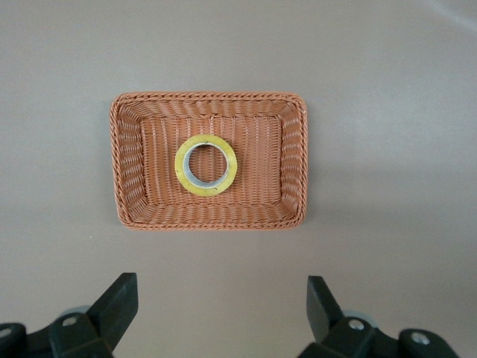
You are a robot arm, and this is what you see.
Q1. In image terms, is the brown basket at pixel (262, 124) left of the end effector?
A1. No.

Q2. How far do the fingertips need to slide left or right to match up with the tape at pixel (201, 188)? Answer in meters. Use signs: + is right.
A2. -0.062

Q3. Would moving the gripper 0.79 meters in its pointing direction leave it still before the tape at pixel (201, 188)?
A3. No.

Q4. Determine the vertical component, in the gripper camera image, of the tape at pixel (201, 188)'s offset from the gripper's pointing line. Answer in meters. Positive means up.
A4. 0.019

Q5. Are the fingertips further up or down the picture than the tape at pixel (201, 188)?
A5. Down.

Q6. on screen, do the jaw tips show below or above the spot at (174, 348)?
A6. Above.

